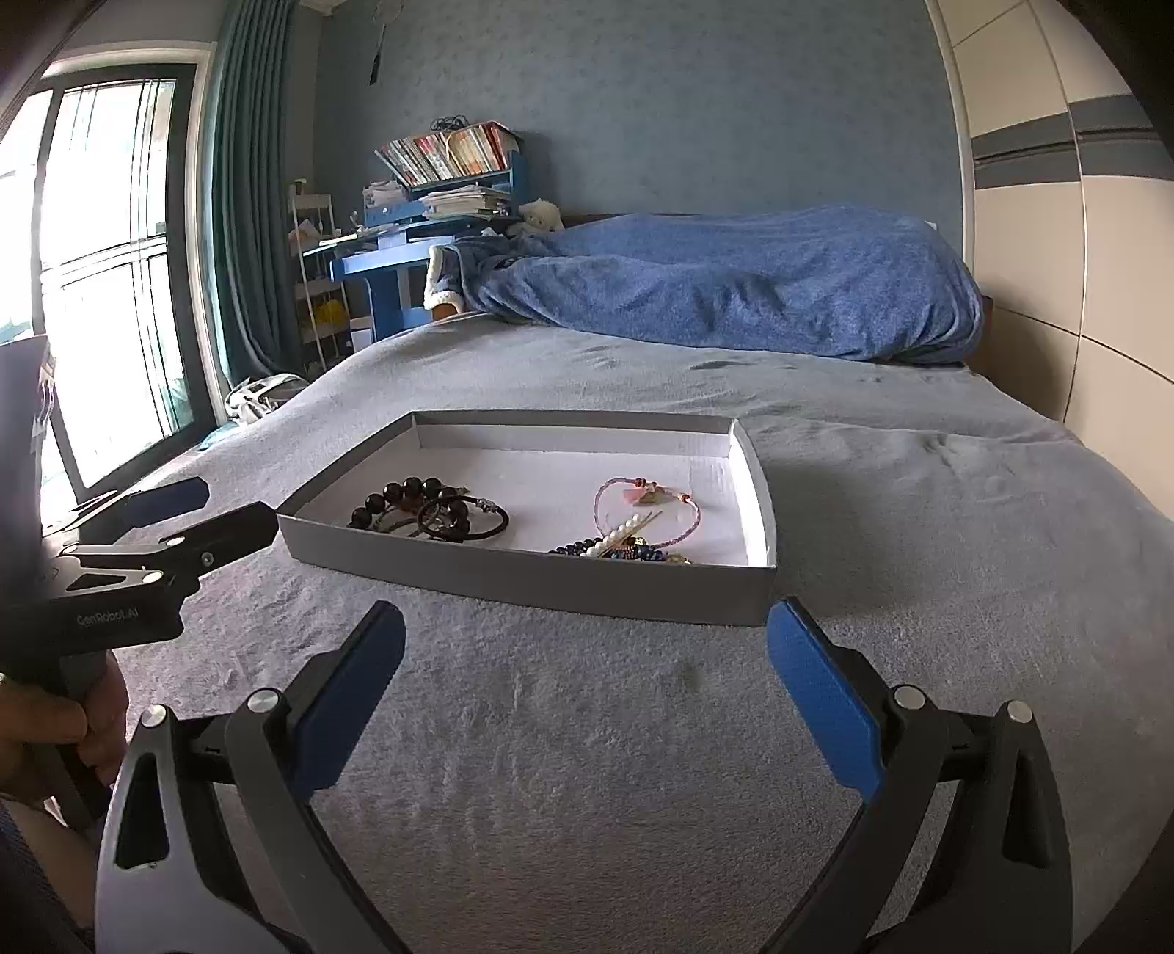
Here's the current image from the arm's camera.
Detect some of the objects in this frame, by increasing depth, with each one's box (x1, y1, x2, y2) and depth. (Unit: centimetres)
- dark beaded bracelet: [348, 476, 468, 532]; 30.0 cm
- pink braided bracelet: [593, 477, 701, 549]; 30.6 cm
- gray shallow box: [278, 410, 776, 625]; 36.0 cm
- blue blanket: [429, 205, 982, 364]; 78.2 cm
- white bag: [225, 374, 308, 426]; 135.2 cm
- blue desk: [330, 219, 486, 341]; 156.5 cm

